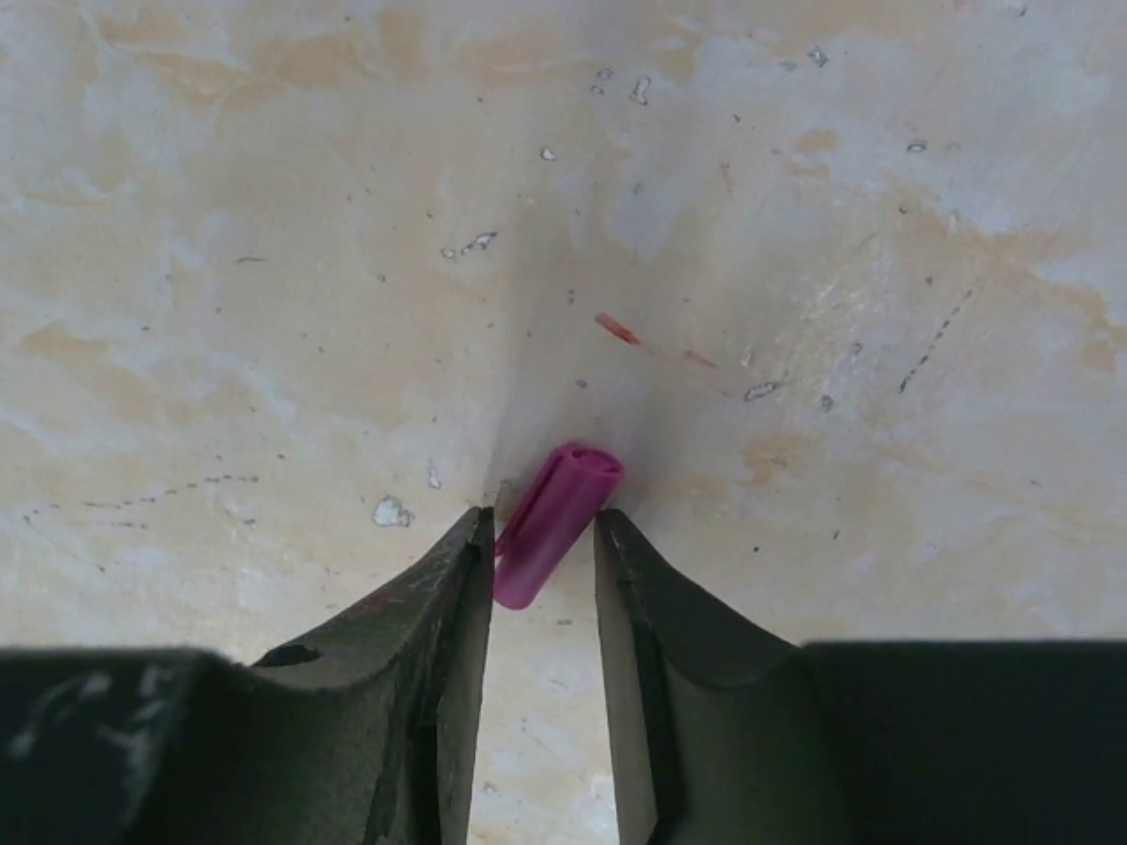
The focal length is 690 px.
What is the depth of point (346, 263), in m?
0.13
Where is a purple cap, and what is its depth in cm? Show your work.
Position in the image: (555, 511)
Endpoints: (519, 503), (575, 543)
Size in pixels = sqrt((575 - 519)**2 + (543 - 503)**2) = 69 px
Actual size ~ 1.5 cm
Distance = focal length * actual size / size in pixels = 690 * 1.5 / 69 = 15.0 cm
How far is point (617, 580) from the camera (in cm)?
10.6
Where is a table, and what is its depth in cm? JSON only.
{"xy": [793, 212], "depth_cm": 12.0}
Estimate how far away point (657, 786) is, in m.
0.07
